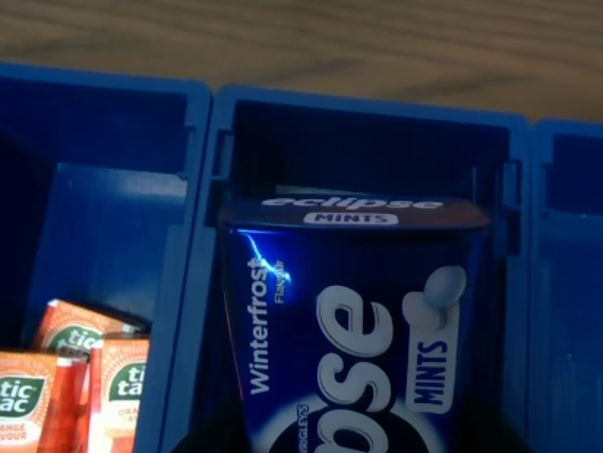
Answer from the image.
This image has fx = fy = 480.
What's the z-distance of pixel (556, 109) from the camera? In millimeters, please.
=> 241 millimeters
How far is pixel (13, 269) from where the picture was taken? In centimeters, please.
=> 24 centimeters
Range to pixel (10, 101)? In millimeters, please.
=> 203 millimeters
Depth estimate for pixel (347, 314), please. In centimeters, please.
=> 6 centimeters
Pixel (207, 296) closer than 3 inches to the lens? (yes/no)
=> no
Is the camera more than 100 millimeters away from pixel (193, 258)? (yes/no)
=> yes
